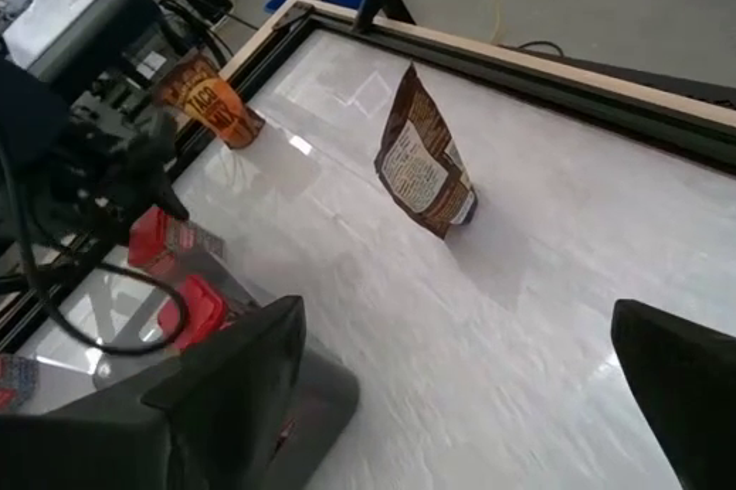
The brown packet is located 23 cm from the end effector's fingertips.
